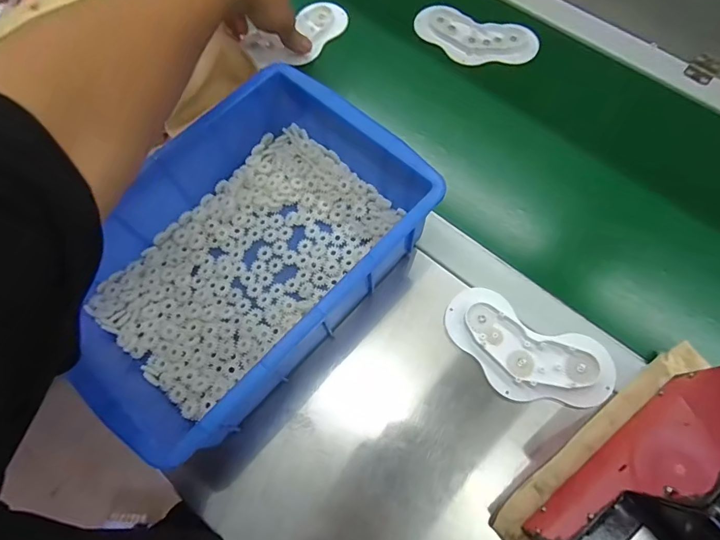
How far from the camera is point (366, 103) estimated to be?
4.282 ft

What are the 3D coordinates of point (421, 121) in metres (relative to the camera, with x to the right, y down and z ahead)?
(0.195, -0.465, 1.302)

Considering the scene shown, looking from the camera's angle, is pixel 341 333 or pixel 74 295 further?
pixel 341 333

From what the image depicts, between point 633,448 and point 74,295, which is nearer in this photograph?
point 74,295

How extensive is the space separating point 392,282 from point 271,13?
29.1 centimetres

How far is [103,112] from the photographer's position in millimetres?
259

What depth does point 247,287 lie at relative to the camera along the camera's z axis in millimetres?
394

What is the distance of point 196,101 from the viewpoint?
0.444 metres

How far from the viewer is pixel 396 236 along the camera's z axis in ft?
1.057

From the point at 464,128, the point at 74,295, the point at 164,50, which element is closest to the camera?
the point at 74,295

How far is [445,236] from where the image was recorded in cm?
40.3

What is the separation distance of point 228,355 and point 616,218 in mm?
1054

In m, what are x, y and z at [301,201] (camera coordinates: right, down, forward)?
(-0.058, -0.068, 0.414)

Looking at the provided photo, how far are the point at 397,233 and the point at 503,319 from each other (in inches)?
5.22

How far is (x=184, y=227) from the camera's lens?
412 millimetres

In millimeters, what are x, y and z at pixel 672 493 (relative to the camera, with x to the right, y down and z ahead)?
(160, 114, 199)

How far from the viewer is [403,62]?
1214mm

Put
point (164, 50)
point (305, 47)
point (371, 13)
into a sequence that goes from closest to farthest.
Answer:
point (164, 50) < point (305, 47) < point (371, 13)

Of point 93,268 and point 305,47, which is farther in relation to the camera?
point 305,47

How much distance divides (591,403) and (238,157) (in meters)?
0.399

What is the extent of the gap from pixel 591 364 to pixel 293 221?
302 millimetres

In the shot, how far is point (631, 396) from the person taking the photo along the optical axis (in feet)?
1.086

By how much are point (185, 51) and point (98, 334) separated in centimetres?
24.2
